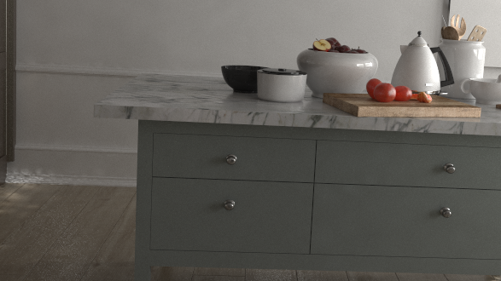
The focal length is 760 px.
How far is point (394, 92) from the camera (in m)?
2.272
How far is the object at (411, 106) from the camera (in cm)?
233.3
